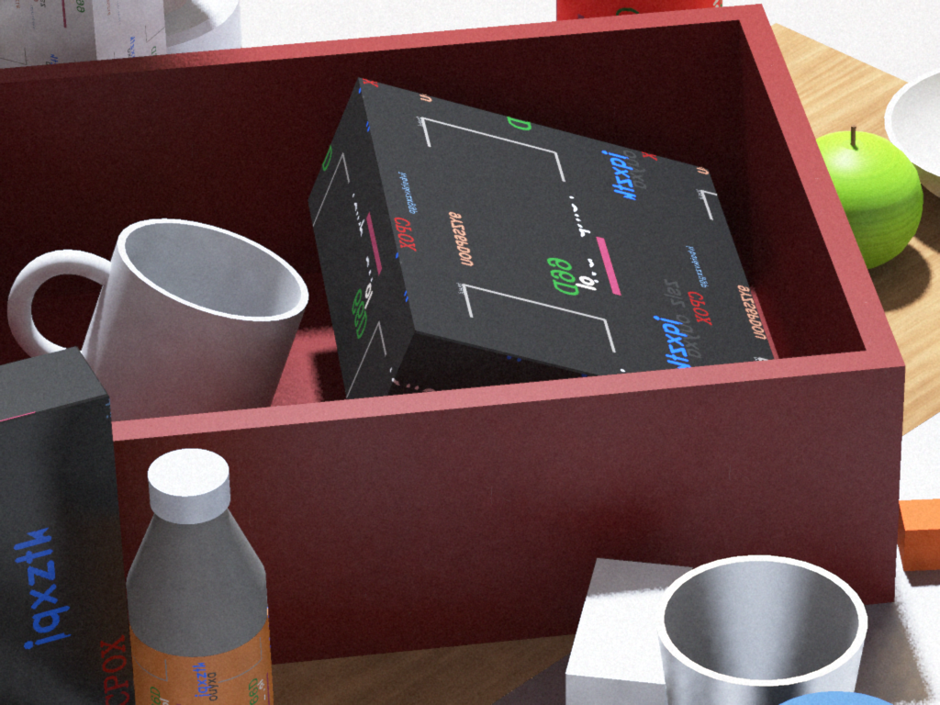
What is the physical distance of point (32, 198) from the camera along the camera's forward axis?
191.0 cm

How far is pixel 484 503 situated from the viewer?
1683mm

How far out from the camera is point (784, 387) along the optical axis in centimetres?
167.1

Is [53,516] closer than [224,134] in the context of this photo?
Yes

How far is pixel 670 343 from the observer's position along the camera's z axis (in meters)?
1.75

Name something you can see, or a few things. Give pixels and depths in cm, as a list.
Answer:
- box (516, 252): 177.1 cm
- block (621, 636): 164.6 cm

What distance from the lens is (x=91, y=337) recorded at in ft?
5.74

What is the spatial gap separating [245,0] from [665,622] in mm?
685

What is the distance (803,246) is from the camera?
180.0 centimetres

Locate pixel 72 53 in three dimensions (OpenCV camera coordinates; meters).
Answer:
(-0.184, -0.139, 1.927)

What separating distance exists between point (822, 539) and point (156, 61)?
1.292 feet

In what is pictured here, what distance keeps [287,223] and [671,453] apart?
0.32 meters

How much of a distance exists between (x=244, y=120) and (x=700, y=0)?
0.758 ft

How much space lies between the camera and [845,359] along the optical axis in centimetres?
167.8

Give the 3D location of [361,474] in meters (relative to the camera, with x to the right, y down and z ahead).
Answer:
(-0.044, 0.049, 1.667)

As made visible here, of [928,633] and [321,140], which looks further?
[321,140]

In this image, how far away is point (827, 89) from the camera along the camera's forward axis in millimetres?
2089

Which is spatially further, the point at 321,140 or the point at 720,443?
the point at 321,140
